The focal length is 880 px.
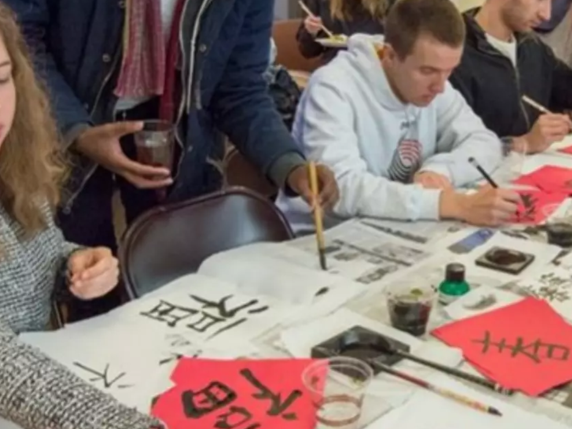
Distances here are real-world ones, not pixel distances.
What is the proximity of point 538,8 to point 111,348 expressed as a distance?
6.28 ft

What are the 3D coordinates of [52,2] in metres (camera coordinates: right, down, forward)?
(-0.46, -0.43, 1.87)

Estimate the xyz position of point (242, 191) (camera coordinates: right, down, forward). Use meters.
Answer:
(-0.09, -0.05, 1.96)

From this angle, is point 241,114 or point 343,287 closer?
point 343,287

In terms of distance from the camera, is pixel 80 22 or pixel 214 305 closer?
pixel 214 305

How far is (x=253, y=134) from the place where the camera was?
206 cm

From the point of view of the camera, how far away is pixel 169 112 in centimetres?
198

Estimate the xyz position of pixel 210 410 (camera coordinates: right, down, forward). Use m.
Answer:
(-0.10, 0.27, 1.22)

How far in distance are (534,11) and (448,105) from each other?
51 cm

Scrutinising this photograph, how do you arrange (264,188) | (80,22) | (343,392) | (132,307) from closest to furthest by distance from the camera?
(343,392) → (132,307) → (80,22) → (264,188)

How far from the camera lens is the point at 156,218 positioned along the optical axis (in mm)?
1825

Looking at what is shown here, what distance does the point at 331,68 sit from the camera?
2.29 metres

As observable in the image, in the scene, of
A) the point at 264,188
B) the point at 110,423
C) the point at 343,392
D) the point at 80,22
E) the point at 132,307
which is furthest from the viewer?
the point at 264,188

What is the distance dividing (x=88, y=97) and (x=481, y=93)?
4.33ft

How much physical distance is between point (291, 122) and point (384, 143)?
87 cm

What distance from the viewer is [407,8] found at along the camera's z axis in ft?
7.31

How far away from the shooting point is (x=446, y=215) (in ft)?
6.45

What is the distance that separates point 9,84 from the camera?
4.69ft

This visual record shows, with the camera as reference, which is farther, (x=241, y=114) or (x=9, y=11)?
(x=241, y=114)

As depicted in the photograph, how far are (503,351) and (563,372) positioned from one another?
0.35 ft

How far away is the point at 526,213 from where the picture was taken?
6.60ft

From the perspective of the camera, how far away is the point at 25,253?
59.8 inches

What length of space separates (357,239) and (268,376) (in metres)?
0.64
